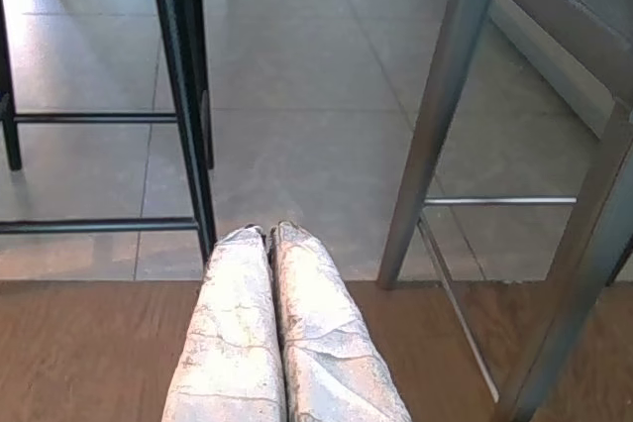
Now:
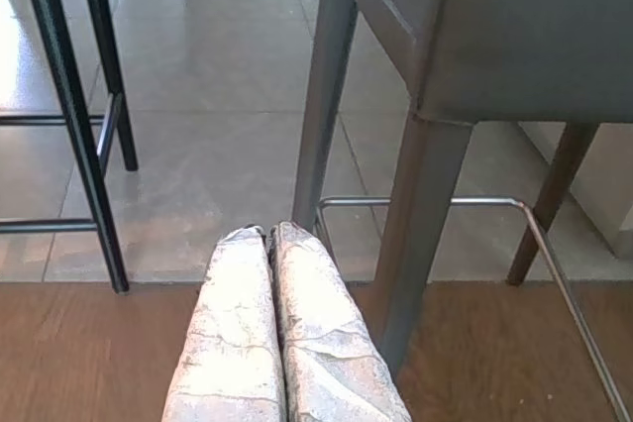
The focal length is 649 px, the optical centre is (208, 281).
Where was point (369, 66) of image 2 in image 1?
[428, 65]
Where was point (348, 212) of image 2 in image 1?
[429, 211]
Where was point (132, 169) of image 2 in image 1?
[211, 167]
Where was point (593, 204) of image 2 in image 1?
out of view
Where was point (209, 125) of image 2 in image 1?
[277, 123]
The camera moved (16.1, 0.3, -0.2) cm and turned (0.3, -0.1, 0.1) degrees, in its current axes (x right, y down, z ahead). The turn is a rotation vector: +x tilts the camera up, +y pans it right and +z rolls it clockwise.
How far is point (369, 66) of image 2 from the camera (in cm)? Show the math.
Same point in image 1: (428, 65)
Lens distortion: small
With the camera's turn undone = (428, 65) rotated by (-0.3, 0.1, -0.1) degrees = (429, 68)
Shift in x = 429 - 369 = 60 px
Pixels from centre = 429 - 208 = 221 px
Depth = (focal length × move right - pixels from centre × move ahead) / shift = (649 × 16.1 - 221 × (-0.2)) / 60 = (10448.9 - (-44.2)) / 60 = 10493.1 / 60 = 174.9 cm
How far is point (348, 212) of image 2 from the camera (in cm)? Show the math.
Same point in image 1: (429, 211)
Lens distortion: small
With the camera's turn undone = (429, 211) rotated by (-0.3, 0.1, -0.1) degrees = (430, 214)
Shift in x = 430 - 348 = 82 px
Pixels from centre = 430 - 208 = 222 px
Depth = (focal length × move right - pixels from centre × move ahead) / shift = (649 × 16.1 - 222 × (-0.2)) / 82 = (10448.9 - (-44.4)) / 82 = 10493.3 / 82 = 128.0 cm
